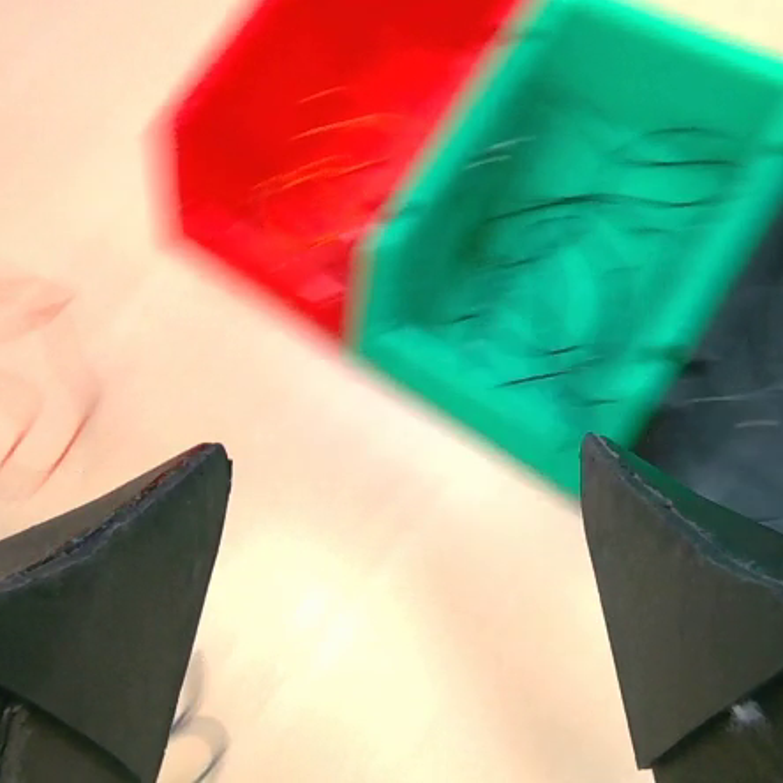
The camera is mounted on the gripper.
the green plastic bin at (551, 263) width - 12.5 centimeters
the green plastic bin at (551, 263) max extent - 17.8 centimeters
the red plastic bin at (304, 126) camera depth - 37.1 centimeters
